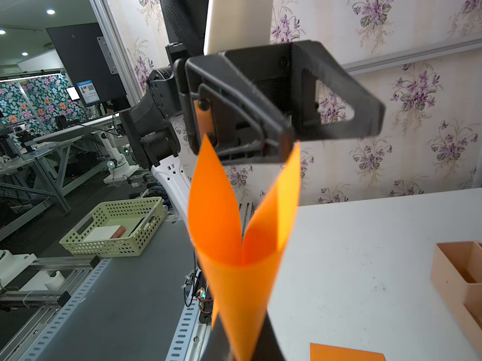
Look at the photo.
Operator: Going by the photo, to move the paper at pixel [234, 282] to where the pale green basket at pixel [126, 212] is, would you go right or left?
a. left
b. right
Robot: a
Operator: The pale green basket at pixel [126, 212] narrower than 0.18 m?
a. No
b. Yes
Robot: a
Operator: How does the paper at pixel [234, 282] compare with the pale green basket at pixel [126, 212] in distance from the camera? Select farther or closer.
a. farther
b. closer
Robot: b
